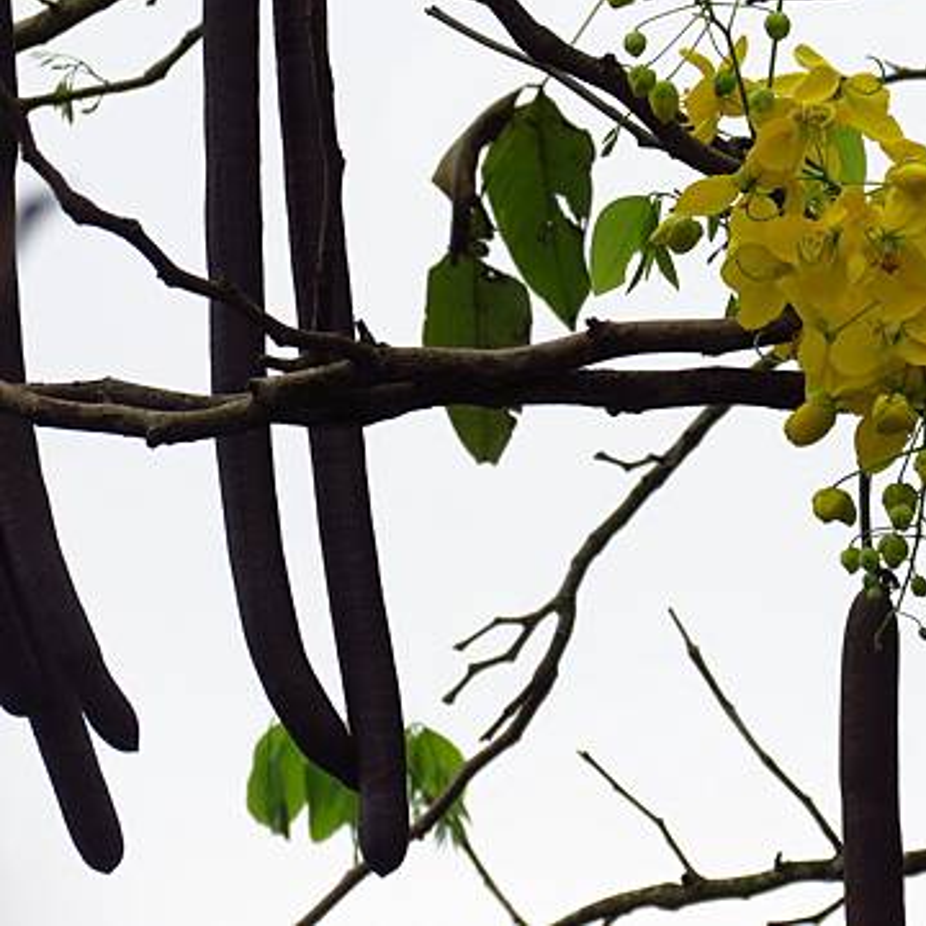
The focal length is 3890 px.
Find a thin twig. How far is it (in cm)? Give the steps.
Location: (749, 736)
Edges: (670, 610), (839, 852)
Size in pixels = √((839 - 670)² + (852 - 610)²) = 295 px
Actual size ≈ 15.5 cm
Depth = focal length · actual size / size in pixels = 3890 · 15.5 / 295 = 204.4 cm
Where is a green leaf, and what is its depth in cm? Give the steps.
Location: (538, 199)
Edges: (531, 101), (564, 322)
Size in pixels = √((564 - 531)² + (322 - 101)²) = 223 px
Actual size ≈ 11.8 cm
Depth = focal length · actual size / size in pixels = 3890 · 11.8 / 223 = 205.8 cm
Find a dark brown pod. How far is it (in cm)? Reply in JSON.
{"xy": [330, 315], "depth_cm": 148.6}
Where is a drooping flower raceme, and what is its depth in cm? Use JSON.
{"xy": [875, 263], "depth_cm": 142.0}
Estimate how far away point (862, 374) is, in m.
1.42
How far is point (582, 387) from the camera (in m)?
1.48
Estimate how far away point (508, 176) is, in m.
2.05
